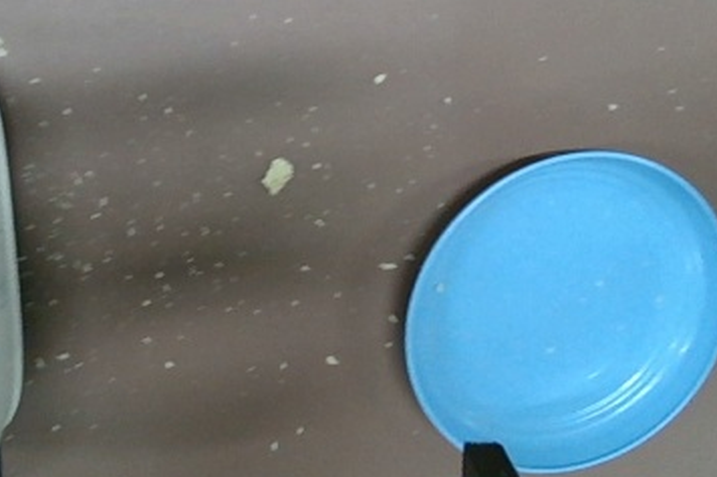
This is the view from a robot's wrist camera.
> In this gripper camera view, is the blue plate at (570,304) narrow enough to fit between fingers that open to 90 millimetres? (yes/no)
no
> Horizontal centring check: should the blue plate at (570,304) move left or right, with the camera held still?
left
